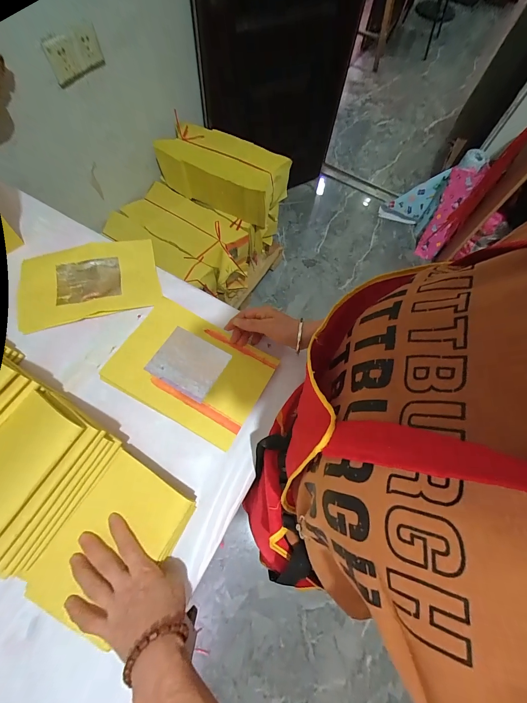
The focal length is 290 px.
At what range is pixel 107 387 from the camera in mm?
450

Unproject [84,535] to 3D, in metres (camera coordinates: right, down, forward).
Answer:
(-0.212, 0.217, 0.342)

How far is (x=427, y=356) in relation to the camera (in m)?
0.17

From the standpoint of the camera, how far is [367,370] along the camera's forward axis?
0.19 m

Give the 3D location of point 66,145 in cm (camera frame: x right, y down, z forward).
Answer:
(-64.3, -66.9, 94.3)

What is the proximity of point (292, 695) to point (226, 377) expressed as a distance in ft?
4.09

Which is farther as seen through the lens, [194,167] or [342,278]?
[342,278]

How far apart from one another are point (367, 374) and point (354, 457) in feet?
0.17

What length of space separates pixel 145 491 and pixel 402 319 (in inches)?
13.94

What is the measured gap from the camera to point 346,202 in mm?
2065

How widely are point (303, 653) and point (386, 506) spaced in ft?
4.39

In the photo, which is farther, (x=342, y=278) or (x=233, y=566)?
(x=342, y=278)

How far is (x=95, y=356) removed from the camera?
0.47 meters

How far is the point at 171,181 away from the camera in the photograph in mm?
1262

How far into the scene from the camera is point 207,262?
3.672 feet

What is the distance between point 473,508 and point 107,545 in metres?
0.38

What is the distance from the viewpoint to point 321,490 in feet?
0.56

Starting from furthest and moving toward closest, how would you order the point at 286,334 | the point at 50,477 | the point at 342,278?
the point at 342,278 > the point at 286,334 > the point at 50,477

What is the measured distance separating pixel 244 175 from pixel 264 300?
655 millimetres

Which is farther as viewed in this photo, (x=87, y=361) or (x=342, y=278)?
(x=342, y=278)

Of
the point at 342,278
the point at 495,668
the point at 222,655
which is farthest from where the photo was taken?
the point at 342,278

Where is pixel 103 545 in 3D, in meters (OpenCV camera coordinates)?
(-0.186, 0.226, 0.338)

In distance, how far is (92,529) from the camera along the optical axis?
347 millimetres
